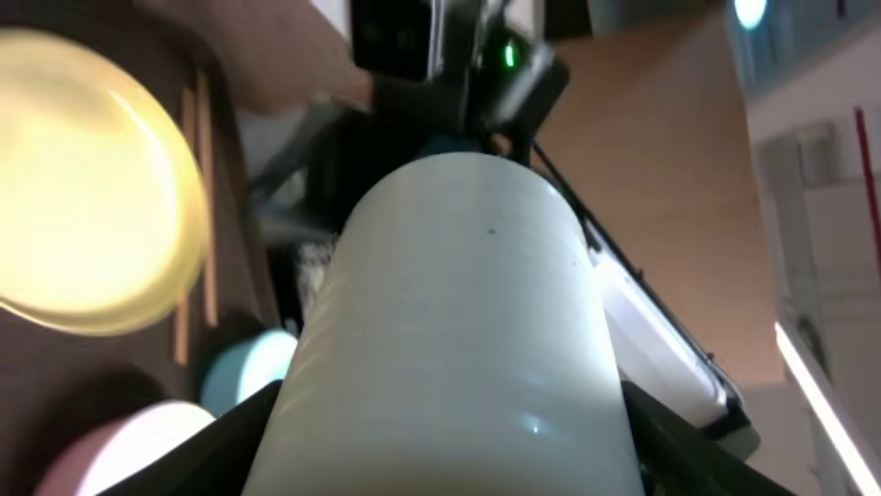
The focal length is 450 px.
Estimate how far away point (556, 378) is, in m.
0.069
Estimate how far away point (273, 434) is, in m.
0.070
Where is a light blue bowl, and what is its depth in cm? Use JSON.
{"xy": [252, 364], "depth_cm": 38.7}
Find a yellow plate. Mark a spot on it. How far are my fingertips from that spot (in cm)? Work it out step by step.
Where the fingertips would meet: pixel (440, 407), depth: about 9.5 cm
Yellow plate: pixel (102, 193), depth: about 30.7 cm
Forward = object depth - fingertip depth = 30.7 - 9.5 = 21.2 cm
Right of the fingertips: about -23.7 cm
Down from the fingertips: about -7.2 cm
Straight-line distance = sqrt(forward^2 + right^2 + down^2) = sqrt(21.2^2 + (-23.7)^2 + (-7.2)^2) = 32.6 cm
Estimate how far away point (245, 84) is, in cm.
50.0
